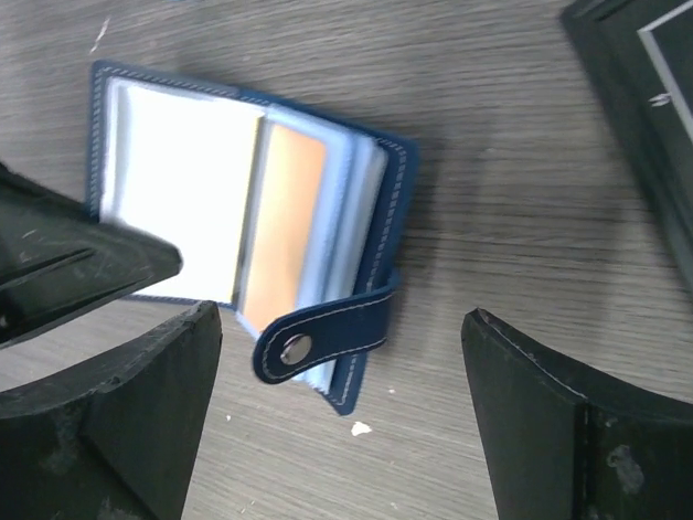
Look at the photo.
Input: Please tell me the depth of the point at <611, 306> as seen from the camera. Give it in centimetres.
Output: Approximately 15.3 centimetres
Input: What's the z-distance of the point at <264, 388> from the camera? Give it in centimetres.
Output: Approximately 23.9 centimetres
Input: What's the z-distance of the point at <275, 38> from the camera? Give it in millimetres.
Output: Approximately 199 millimetres
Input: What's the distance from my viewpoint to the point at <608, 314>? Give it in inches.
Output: Approximately 6.1 inches
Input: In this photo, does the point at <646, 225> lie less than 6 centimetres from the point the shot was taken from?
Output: No
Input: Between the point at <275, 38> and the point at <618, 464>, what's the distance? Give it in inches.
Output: Approximately 7.6 inches
